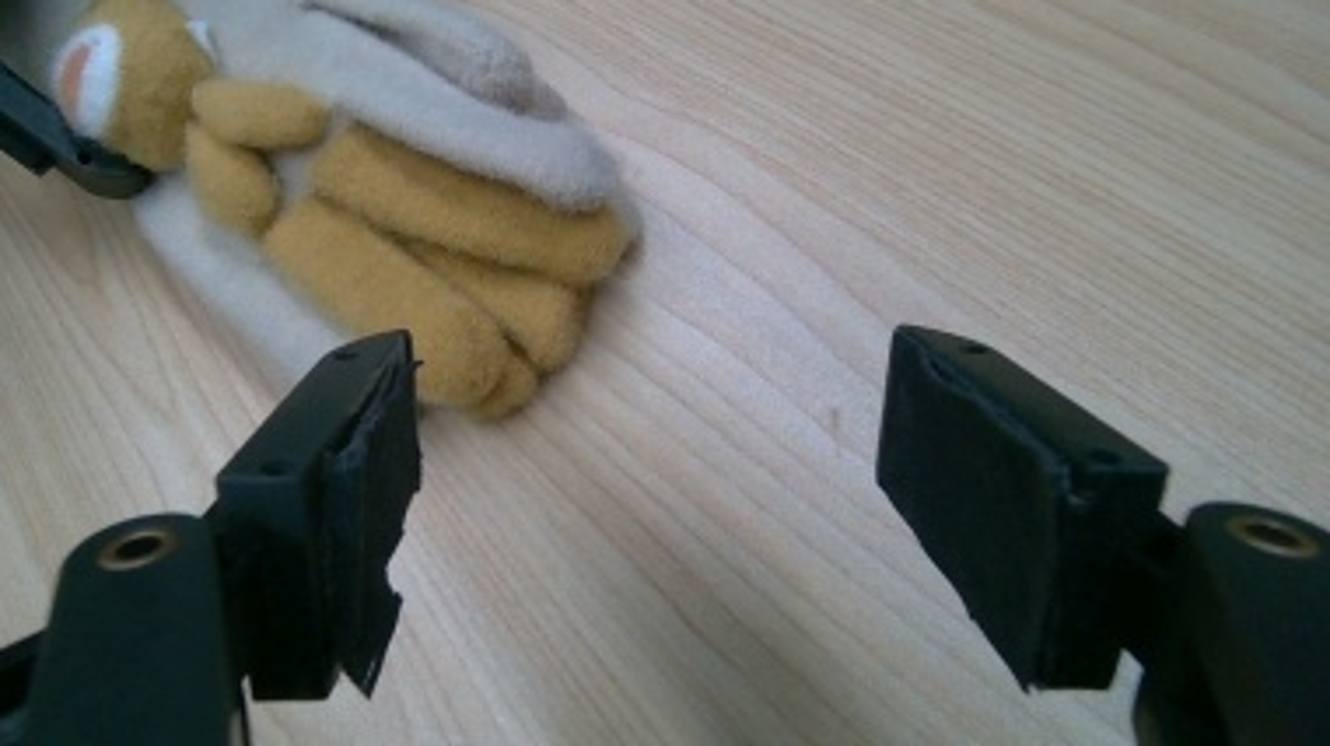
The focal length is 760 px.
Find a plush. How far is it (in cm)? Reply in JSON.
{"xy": [390, 194], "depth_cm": 15.5}
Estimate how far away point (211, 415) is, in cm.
17.1
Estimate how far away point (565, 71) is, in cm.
20.9
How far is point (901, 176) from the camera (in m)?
0.176
